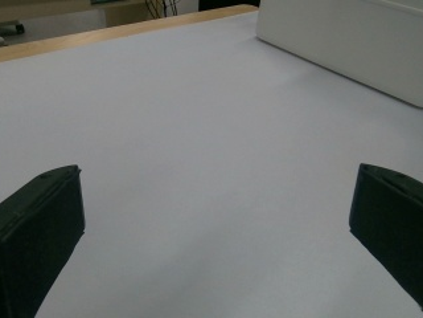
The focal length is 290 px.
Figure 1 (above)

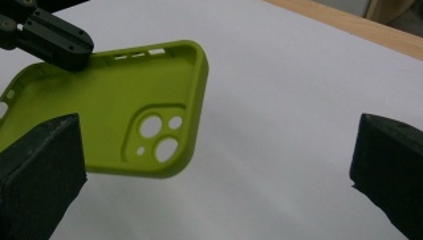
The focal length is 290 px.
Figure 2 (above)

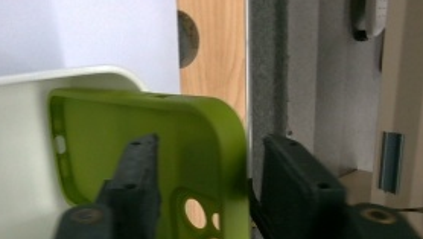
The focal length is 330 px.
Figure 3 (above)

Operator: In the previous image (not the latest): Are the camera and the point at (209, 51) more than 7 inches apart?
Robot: yep
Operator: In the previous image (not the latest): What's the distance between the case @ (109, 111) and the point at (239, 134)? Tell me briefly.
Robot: Straight line: 6.3 inches.
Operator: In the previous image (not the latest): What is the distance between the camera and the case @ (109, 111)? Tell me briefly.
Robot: Roughly 6.3 inches.
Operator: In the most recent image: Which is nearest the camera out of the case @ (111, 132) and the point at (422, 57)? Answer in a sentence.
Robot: The case @ (111, 132) is the nearer one.
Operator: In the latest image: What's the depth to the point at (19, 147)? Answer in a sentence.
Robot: I'd say 7.6 inches.
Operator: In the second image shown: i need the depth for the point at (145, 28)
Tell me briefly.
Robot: Roughly 17.7 inches.
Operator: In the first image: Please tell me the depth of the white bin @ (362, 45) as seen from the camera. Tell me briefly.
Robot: 14.2 inches, roughly.
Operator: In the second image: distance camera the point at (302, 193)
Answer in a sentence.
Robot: The depth is 9.7 inches.
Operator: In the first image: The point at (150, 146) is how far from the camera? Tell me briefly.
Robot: Looks like 9.6 inches.
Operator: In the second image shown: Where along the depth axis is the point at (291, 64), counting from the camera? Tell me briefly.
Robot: Somewhere near 14.7 inches.
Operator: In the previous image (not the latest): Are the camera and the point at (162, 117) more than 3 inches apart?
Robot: yep
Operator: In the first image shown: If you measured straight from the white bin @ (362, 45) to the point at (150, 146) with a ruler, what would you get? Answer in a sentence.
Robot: The distance is about 11.4 inches.
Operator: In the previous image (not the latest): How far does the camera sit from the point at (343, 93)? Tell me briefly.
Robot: Roughly 13.0 inches from the viewpoint.
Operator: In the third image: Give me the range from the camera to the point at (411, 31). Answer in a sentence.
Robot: The camera is 43.8 inches from the point at (411, 31).
